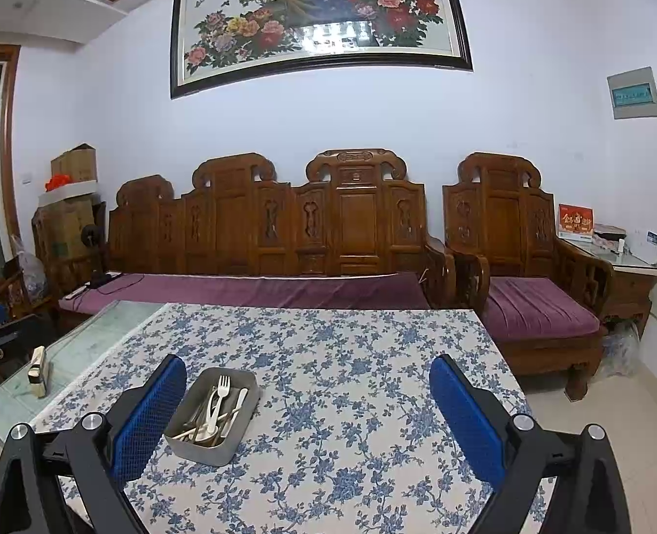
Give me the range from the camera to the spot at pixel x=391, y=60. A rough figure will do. About 4 feet.
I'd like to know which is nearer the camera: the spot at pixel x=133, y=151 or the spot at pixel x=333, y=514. The spot at pixel x=333, y=514.
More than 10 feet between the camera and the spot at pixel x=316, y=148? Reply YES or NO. NO.
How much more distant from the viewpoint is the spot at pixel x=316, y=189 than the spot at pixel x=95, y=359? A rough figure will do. About 3 feet.
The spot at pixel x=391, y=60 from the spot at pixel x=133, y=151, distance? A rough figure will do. About 6 feet.
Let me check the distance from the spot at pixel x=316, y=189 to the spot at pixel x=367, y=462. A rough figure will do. About 4 feet.
